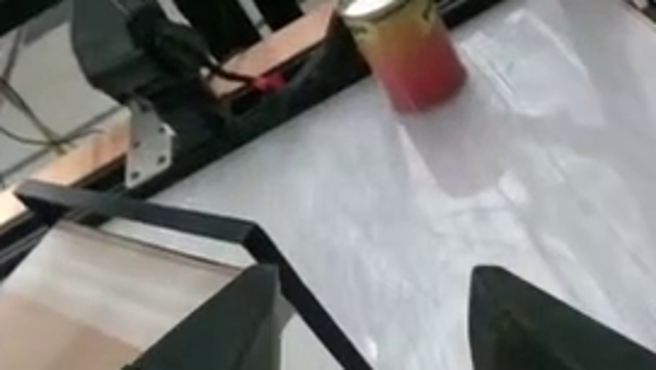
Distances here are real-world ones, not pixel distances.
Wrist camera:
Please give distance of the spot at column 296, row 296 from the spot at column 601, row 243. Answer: 211 mm.
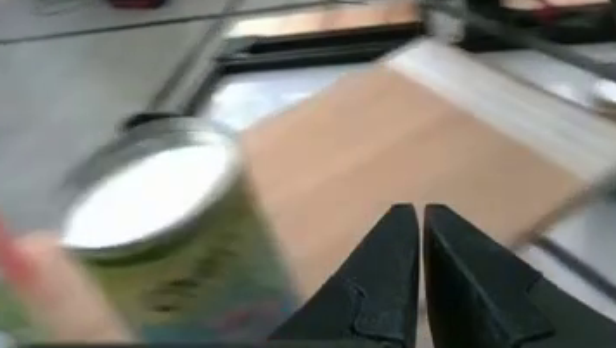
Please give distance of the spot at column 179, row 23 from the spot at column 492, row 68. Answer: 3140 mm.
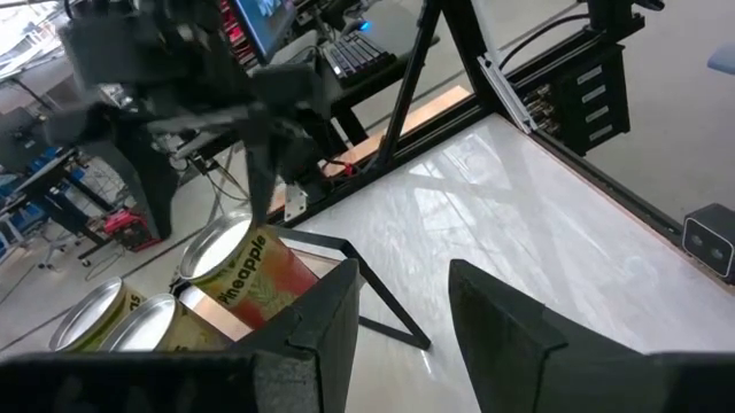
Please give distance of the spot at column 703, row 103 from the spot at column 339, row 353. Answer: 2011 mm.
